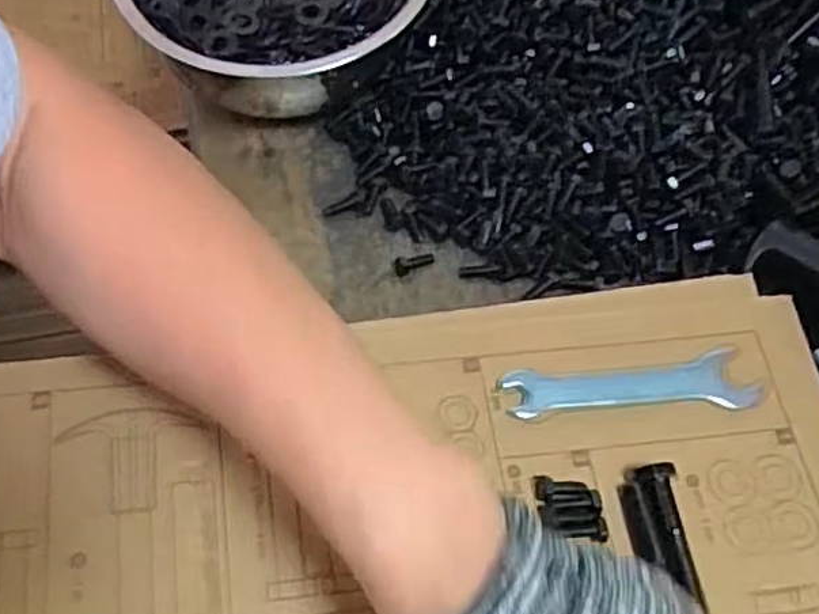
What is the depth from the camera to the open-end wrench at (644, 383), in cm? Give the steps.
Edge pixels: (501, 394), (756, 384)
Physical span parallel to the image plane: about 11.2 cm
Span in the image = sqrt((756 - 501)^2 + (394 - 384)^2) = 255 px
Focal length: about 820 px
Depth = focal length * physical span / span in the image = 820 * 11.2 / 255 = 36.0 cm
